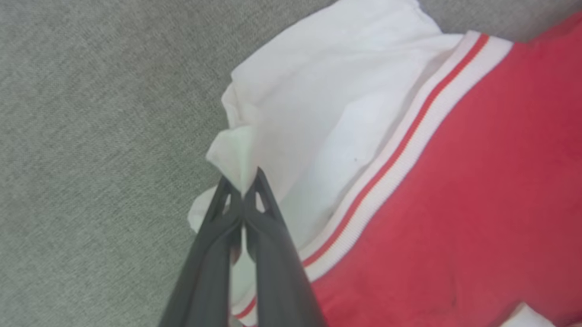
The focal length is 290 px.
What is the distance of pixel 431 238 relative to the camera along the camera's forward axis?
0.150 metres

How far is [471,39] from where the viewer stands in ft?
0.427

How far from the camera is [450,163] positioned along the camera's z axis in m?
0.145

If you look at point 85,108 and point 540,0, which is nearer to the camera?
point 85,108

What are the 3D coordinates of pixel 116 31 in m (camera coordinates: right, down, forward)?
(-0.072, -0.055, 0.110)

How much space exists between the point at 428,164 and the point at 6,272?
0.672 ft

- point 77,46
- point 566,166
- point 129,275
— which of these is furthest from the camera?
point 566,166

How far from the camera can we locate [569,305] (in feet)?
0.594

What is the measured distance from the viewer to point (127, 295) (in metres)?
0.130

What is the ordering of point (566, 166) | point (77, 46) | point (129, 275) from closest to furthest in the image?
point (77, 46), point (129, 275), point (566, 166)

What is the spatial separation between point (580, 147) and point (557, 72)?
0.043 metres

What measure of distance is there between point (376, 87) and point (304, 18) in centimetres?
4.3

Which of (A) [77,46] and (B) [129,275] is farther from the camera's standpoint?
(B) [129,275]

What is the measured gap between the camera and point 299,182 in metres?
0.129

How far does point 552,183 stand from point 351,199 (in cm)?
10.8

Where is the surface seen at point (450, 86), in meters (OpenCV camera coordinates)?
(0.071, -0.034, 0.134)

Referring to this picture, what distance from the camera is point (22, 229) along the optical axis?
11.7cm

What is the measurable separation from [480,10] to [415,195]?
0.290 feet

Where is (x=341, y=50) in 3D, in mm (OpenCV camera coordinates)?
(22, -48, 124)

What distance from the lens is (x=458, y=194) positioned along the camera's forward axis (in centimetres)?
15.0

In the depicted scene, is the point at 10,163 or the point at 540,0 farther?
the point at 540,0

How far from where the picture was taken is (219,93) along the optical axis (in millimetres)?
121

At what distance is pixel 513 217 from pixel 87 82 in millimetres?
213
